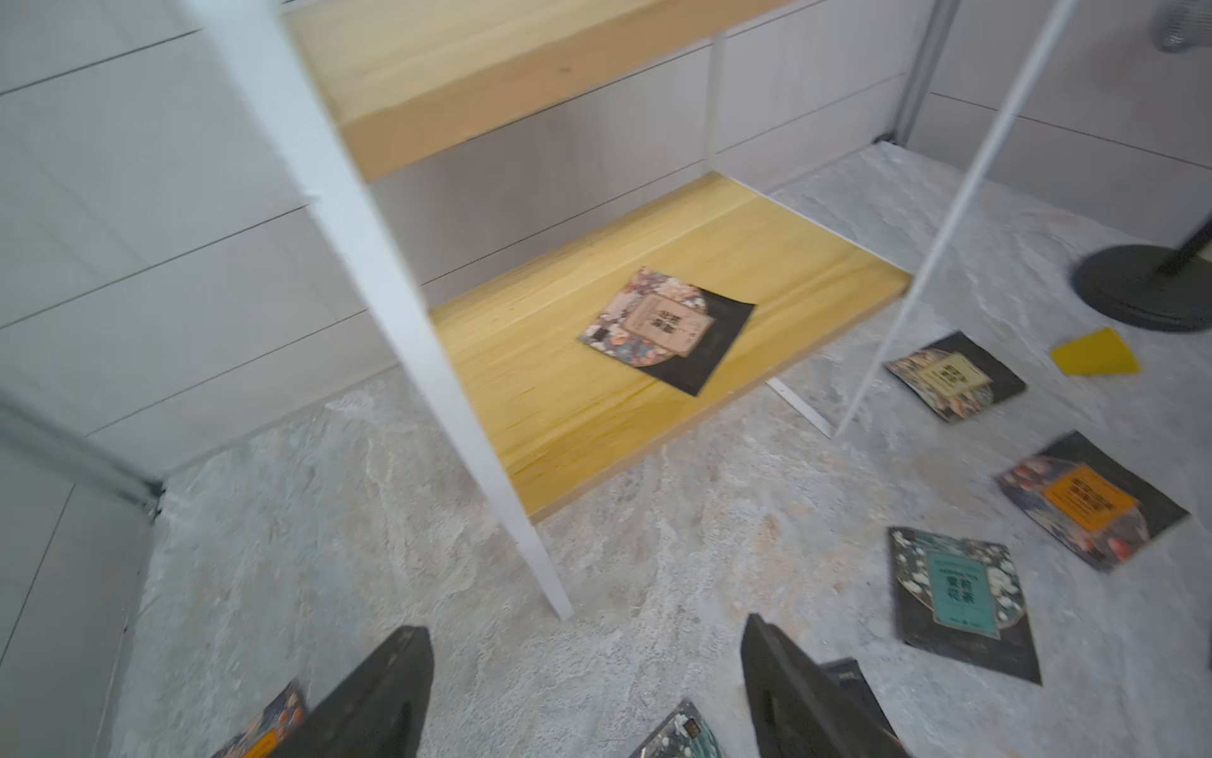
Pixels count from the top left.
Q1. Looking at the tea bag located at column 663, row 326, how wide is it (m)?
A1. about 0.083 meters

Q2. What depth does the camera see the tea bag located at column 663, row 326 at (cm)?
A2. about 26.7 centimeters

